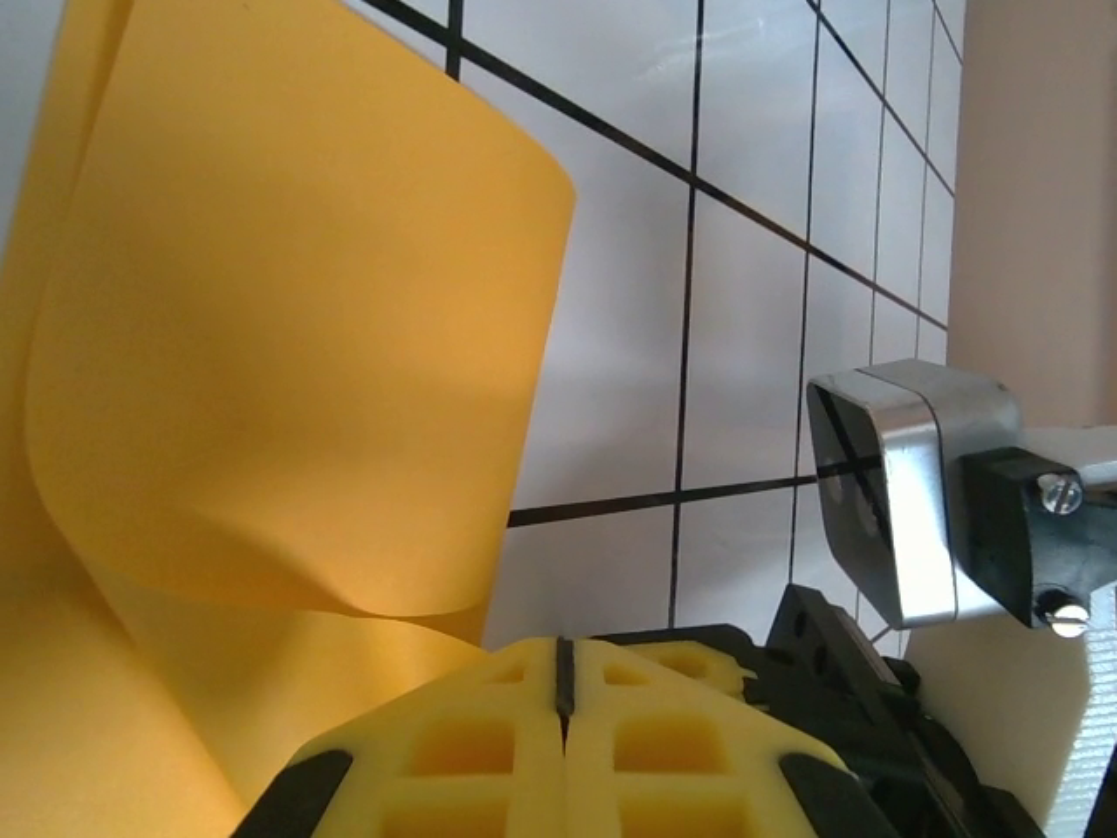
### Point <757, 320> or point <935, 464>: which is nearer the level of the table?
point <757, 320>

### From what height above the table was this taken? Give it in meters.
0.110m

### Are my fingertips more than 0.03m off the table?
yes

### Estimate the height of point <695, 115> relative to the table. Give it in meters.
0.000m

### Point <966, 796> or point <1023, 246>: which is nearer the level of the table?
point <1023, 246>

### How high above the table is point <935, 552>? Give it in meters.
0.086m

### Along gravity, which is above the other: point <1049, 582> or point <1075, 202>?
point <1049, 582>

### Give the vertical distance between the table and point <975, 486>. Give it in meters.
0.091m

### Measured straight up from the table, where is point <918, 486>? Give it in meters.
0.083m

